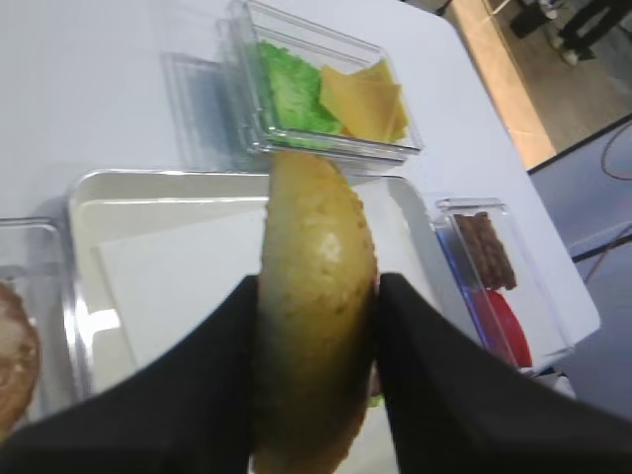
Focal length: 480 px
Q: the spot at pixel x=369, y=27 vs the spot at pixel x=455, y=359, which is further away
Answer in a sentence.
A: Of the two, the spot at pixel x=369, y=27 and the spot at pixel x=455, y=359, the farther is the spot at pixel x=369, y=27.
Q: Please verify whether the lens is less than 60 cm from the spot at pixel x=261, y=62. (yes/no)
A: Yes.
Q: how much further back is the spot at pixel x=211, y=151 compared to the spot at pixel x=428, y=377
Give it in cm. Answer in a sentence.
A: From the camera, the spot at pixel x=211, y=151 is more distant than the spot at pixel x=428, y=377 by 34.5 cm.
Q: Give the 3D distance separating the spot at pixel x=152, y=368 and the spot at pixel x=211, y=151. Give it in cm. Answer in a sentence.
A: The direct distance between the spot at pixel x=152, y=368 and the spot at pixel x=211, y=151 works out to 35.7 cm.
